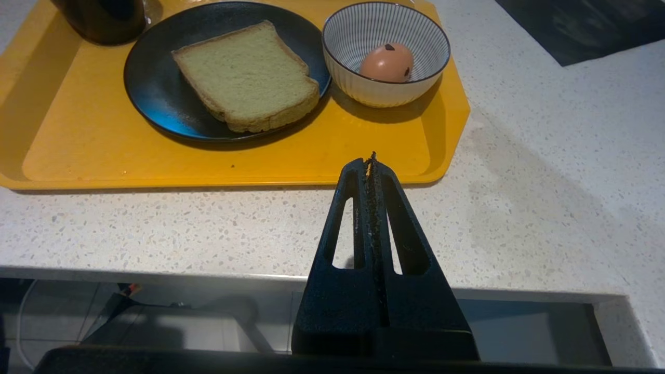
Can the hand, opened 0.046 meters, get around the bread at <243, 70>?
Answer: No
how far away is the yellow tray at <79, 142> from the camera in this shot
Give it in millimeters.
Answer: 299 millimeters
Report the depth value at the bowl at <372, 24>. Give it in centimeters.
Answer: 34.6 centimeters
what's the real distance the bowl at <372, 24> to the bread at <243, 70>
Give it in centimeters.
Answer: 14.6 centimeters
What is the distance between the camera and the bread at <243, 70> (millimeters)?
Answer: 299 millimeters
